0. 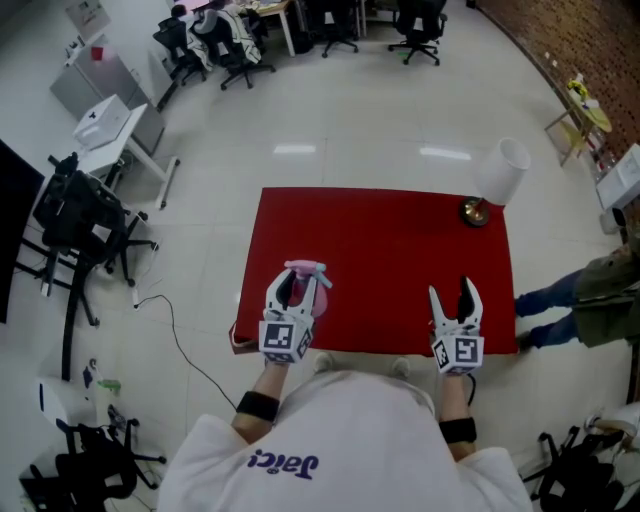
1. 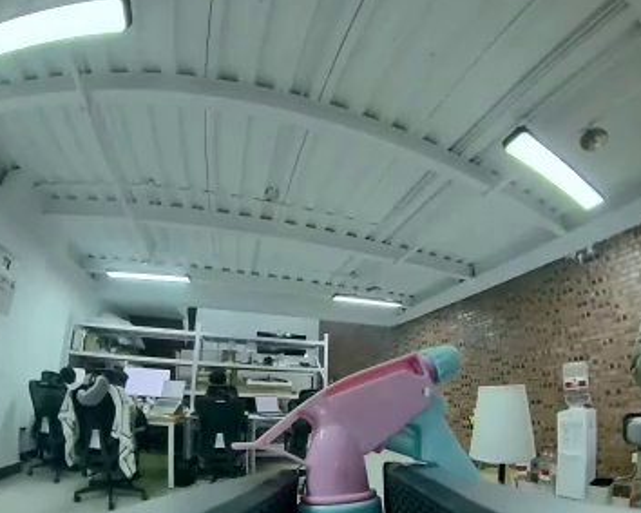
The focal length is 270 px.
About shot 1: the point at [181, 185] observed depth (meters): 2.5
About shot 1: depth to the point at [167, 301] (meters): 3.9
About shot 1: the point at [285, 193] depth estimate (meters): 2.6
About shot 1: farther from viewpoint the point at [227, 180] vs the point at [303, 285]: point at [303, 285]
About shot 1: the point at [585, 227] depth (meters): 2.2
